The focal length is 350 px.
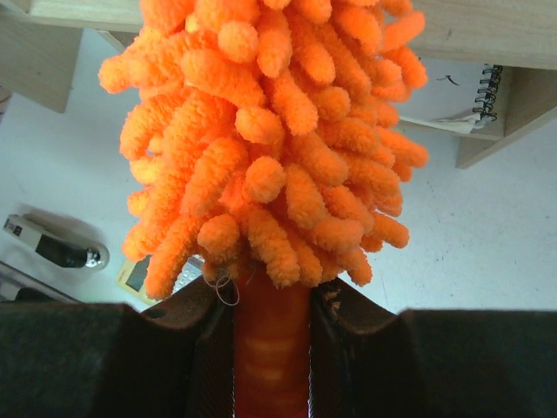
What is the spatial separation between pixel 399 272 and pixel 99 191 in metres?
0.428

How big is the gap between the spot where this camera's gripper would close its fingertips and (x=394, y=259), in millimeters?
314

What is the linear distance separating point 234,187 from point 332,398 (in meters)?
0.054

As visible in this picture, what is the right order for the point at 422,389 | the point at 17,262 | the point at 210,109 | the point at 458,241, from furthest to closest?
the point at 17,262 → the point at 458,241 → the point at 210,109 → the point at 422,389

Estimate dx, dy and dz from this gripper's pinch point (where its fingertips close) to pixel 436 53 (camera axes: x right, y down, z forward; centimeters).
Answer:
(9.1, -10.7, 4.4)

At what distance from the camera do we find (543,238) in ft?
1.313

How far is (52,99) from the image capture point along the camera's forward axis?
50.1cm

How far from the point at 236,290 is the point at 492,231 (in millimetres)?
410

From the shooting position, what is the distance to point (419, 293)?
41.6cm

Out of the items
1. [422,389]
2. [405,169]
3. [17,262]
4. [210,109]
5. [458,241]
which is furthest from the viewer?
[17,262]

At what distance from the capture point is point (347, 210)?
95 mm

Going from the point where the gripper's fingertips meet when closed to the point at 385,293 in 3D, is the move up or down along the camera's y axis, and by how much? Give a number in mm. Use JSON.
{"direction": "down", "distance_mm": 81}

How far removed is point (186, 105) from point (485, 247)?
429 millimetres

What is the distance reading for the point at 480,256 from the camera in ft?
1.342

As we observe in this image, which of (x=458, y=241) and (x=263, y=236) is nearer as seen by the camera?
(x=263, y=236)

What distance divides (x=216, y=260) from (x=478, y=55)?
18.9 cm

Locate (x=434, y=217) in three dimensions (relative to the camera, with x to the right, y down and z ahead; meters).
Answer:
(0.193, 0.006, 0.421)

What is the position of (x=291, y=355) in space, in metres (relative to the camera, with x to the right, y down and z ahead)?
(0.004, 0.043, 0.104)

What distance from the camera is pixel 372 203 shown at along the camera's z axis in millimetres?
107

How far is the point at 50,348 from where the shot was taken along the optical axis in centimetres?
3.2

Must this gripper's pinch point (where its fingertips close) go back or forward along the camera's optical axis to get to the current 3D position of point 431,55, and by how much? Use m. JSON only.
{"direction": "forward", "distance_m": 0.045}

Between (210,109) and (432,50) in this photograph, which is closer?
(210,109)

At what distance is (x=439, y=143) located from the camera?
1.402ft

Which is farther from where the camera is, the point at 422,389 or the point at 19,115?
the point at 19,115

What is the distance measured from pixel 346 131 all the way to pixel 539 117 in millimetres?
243

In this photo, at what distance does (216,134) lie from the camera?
0.085 m

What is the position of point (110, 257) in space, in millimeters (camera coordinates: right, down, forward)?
(-237, 63, 485)
